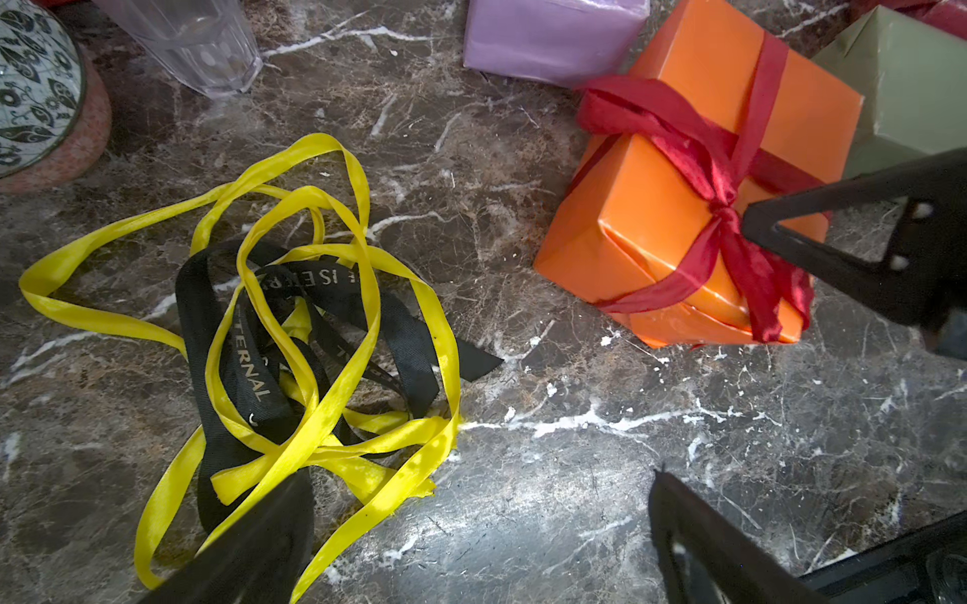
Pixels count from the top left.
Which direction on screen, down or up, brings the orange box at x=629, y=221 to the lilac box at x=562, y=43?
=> up
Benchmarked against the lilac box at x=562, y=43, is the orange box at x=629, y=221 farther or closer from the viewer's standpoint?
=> closer
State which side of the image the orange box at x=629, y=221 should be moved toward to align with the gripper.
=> left
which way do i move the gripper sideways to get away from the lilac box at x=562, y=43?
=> left
